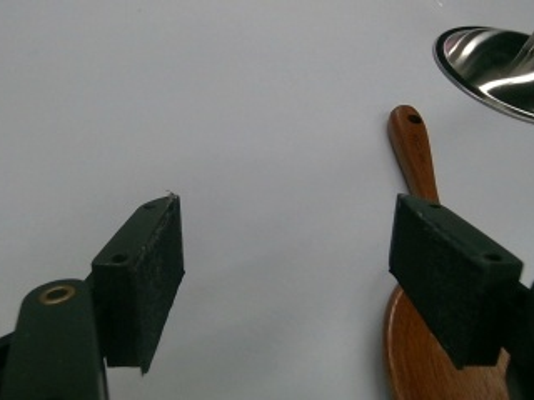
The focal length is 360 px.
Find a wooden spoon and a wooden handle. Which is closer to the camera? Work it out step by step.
Wooden spoon: at (426, 379), depth: about 14.5 cm
Wooden handle: at (406, 124), depth: about 23.3 cm
Comparison: 14.5 < 23.3
Answer: wooden spoon
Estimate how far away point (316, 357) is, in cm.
15.2
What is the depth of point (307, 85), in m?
0.270
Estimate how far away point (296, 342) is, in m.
0.155
